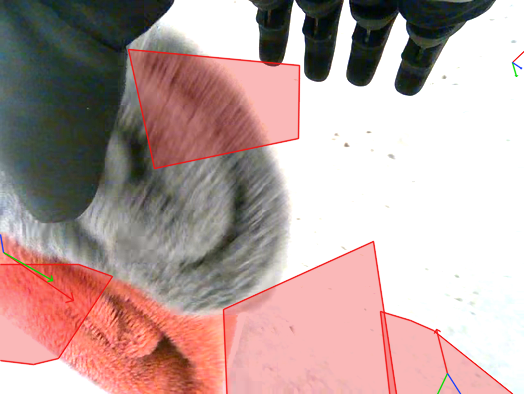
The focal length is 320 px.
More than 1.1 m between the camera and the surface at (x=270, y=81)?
No
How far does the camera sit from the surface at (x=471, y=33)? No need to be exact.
Maybe 0.49 m.
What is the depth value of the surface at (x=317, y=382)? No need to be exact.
Looks like 0.57 m.
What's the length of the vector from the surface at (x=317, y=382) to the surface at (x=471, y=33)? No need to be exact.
roughly 0.63 m
